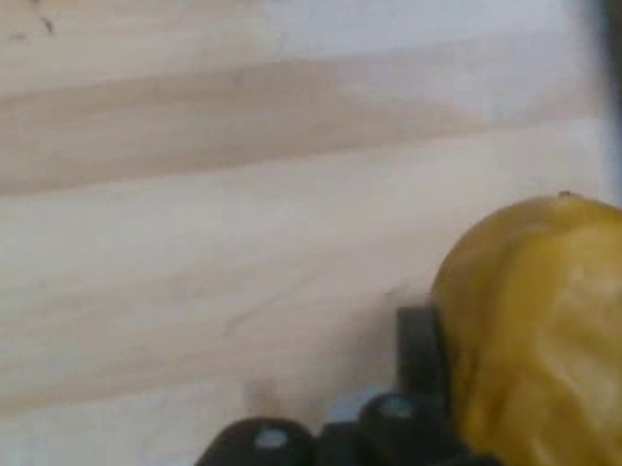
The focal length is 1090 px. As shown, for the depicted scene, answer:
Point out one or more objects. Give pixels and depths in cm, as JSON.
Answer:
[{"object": "yellow vegetable", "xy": [581, 358], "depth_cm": 15.7}]

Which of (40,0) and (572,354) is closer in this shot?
(572,354)

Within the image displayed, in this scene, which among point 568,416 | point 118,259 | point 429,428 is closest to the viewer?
point 429,428

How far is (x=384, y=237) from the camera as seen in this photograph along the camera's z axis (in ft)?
0.847

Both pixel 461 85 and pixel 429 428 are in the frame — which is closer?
pixel 429 428

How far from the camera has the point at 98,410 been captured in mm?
245

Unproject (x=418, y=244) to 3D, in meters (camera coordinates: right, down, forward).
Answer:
(0.025, 0.003, 0.258)

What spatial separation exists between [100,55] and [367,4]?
0.219 ft

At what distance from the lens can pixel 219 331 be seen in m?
0.251

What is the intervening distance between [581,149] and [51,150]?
0.417 feet

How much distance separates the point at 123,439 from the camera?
0.801 ft

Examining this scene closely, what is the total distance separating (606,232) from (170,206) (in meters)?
0.118

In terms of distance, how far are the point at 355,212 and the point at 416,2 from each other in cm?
5.7

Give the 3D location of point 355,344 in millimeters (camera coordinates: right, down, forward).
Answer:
(10, 26, 252)

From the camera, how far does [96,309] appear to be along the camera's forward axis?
0.821 feet

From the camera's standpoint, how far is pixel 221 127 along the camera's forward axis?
0.860 feet

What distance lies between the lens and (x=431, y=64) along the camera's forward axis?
269 millimetres

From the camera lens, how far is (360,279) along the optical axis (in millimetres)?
256
